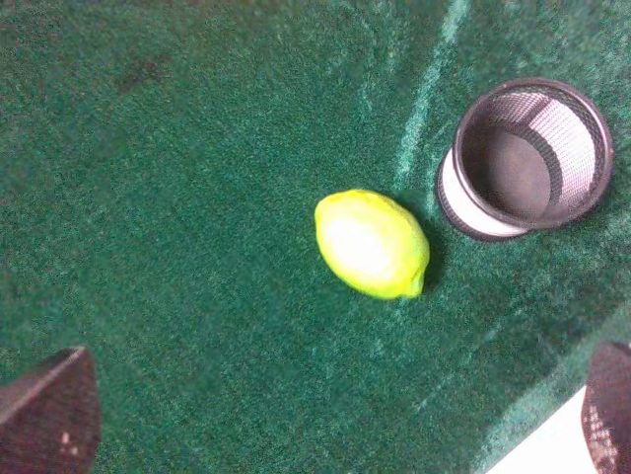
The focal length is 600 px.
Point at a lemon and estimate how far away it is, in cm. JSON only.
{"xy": [373, 244], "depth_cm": 37.9}
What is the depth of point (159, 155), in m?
0.454
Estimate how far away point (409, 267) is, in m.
0.381
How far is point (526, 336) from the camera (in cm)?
42.4
